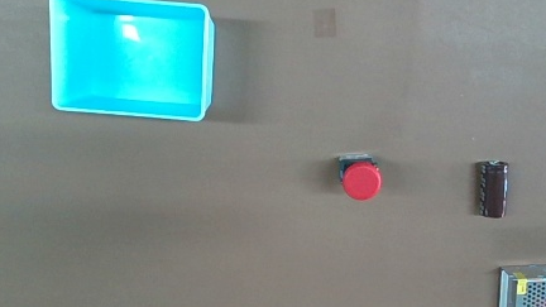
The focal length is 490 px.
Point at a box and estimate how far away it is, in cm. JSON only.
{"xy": [130, 56], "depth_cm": 52.6}
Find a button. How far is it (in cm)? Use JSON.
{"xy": [359, 180], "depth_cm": 49.0}
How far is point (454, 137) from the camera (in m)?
0.560
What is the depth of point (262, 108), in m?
0.544
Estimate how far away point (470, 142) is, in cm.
56.2
